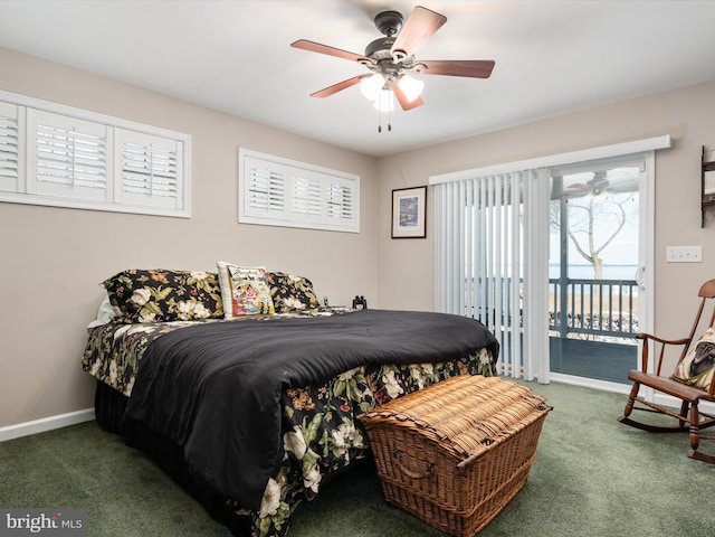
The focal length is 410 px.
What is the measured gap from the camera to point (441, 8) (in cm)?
219

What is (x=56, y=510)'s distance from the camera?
1.75 meters

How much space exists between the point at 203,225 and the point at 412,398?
2465mm

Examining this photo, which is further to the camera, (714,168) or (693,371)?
(714,168)

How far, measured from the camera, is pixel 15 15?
226 centimetres

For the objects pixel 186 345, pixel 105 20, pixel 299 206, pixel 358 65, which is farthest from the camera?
pixel 299 206

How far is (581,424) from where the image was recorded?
9.11ft

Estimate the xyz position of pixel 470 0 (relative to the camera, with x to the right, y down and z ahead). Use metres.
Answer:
(0.58, -1.37, 2.12)

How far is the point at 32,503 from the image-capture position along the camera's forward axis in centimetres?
181

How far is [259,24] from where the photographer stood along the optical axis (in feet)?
7.68

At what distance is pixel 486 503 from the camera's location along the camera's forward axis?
5.30 ft

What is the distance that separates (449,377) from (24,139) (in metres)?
3.03

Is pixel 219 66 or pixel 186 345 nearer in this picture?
pixel 186 345

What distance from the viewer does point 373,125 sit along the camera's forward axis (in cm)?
400

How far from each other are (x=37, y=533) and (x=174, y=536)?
520mm

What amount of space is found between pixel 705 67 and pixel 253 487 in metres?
3.77

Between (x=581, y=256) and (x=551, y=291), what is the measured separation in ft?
1.50

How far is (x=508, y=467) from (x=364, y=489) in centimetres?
66

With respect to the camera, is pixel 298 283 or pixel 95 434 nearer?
pixel 95 434

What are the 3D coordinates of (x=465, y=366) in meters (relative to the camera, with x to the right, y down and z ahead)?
(0.67, 0.61, 2.56)

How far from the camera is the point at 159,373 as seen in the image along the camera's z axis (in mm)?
1934

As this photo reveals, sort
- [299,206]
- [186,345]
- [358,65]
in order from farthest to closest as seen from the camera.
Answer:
1. [299,206]
2. [358,65]
3. [186,345]

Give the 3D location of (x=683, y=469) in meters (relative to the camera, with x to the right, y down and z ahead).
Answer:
(1.68, 1.04, 2.13)
